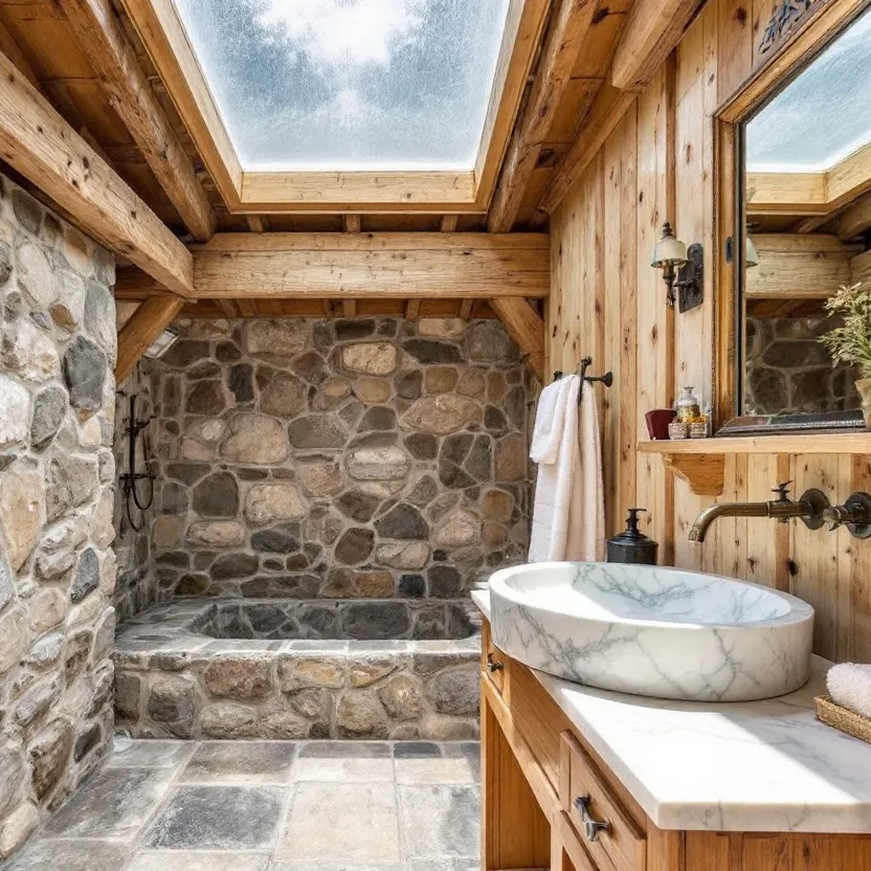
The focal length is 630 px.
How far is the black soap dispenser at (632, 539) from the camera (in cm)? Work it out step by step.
Edges: (632, 507), (632, 564)
Actual size ≈ 14.4 cm
Apparent size = 564 - 507 = 57 px
Depth = focal length × actual size / apparent size = 630 × 14.4 / 57 = 159.2 cm
